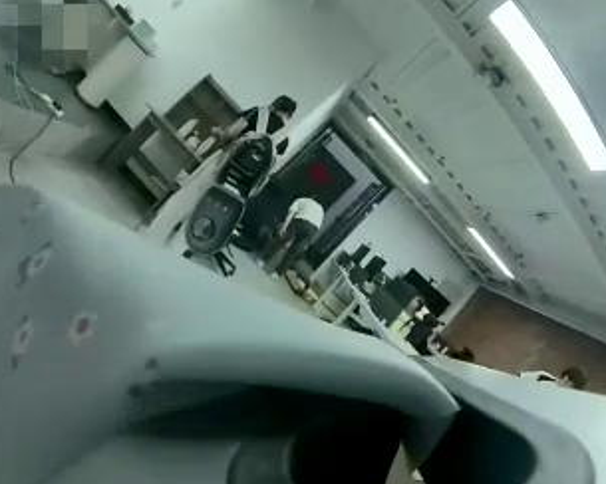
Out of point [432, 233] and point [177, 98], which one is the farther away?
point [432, 233]

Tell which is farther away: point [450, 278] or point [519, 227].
point [450, 278]

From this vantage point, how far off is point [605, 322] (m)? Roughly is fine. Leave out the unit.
2.8

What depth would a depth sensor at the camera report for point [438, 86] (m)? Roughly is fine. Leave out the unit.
2.6

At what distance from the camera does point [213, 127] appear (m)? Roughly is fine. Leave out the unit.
2.8

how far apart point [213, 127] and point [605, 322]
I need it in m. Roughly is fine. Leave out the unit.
5.5

